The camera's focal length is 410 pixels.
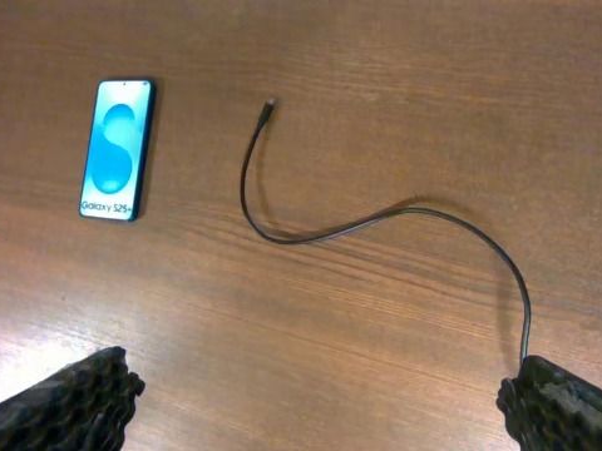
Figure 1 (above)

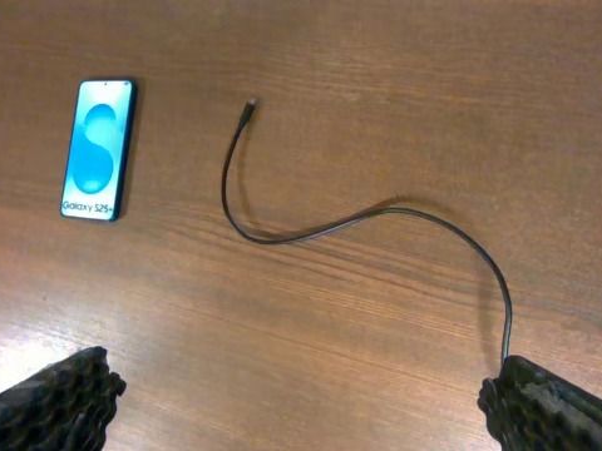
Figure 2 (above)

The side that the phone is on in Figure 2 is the left.
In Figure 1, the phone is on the left.
